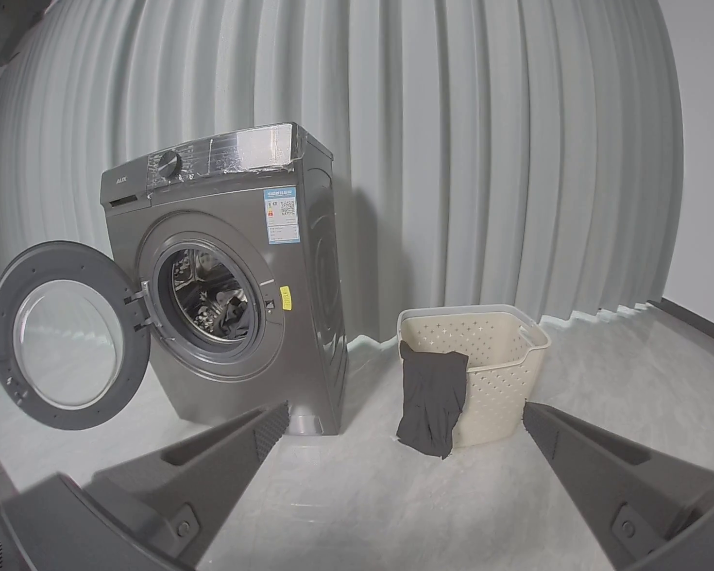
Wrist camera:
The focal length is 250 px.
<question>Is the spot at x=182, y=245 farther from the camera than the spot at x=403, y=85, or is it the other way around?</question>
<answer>That would be the spot at x=403, y=85.</answer>
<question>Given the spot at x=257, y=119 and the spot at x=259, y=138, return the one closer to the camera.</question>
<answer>The spot at x=259, y=138, it seems.</answer>
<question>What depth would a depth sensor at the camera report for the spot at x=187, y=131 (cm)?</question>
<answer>Roughly 89.2 cm.</answer>
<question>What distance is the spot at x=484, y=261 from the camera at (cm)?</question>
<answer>I'd estimate 106.0 cm.</answer>
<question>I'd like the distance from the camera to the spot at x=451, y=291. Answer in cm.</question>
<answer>It's about 112.1 cm away.</answer>
